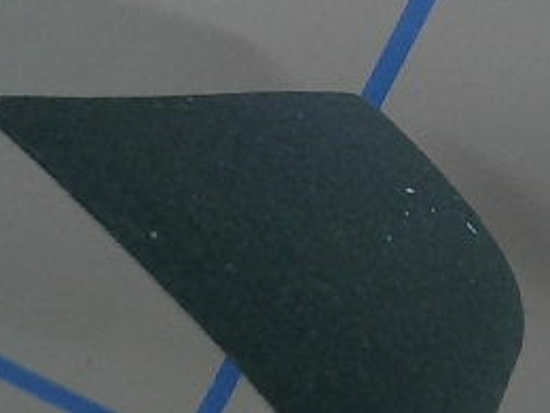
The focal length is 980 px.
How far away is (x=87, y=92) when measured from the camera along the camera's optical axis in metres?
0.412

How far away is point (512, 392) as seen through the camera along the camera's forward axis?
0.436 metres

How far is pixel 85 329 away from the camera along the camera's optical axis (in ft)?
1.435

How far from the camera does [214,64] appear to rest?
406 millimetres

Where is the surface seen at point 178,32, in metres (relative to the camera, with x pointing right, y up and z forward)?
(-0.040, 0.072, 0.404)

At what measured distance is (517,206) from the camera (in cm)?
41.6

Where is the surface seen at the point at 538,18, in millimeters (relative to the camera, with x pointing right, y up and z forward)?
(109, 78, 396)

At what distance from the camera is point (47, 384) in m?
0.445

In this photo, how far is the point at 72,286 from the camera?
433 mm

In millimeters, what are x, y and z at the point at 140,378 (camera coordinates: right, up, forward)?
(-59, -74, 442)

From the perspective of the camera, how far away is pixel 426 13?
1.304 ft

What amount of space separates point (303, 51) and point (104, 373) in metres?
0.167

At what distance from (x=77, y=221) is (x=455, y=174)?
0.163 m

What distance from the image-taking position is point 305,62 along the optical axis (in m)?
0.405
